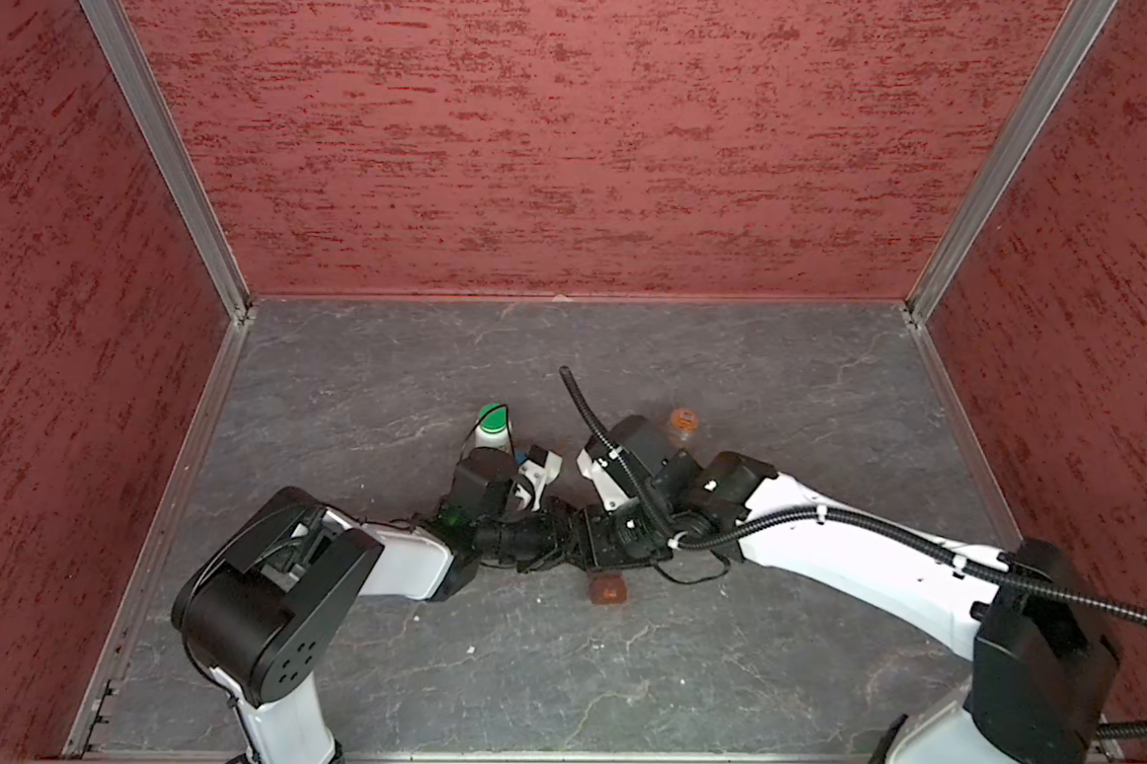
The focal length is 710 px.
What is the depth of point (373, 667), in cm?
85.7
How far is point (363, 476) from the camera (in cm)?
102.4
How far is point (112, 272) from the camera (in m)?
0.93
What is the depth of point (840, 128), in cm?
101.0
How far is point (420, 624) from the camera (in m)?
0.89
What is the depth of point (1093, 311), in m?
0.88
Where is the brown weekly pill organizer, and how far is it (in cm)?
(609, 588), 86.5 cm
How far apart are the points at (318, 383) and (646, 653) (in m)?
0.64
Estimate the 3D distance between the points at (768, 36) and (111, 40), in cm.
82.6
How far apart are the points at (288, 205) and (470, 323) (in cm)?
34.1
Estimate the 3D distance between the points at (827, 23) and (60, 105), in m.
0.92
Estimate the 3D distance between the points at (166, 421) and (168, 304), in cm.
17.5
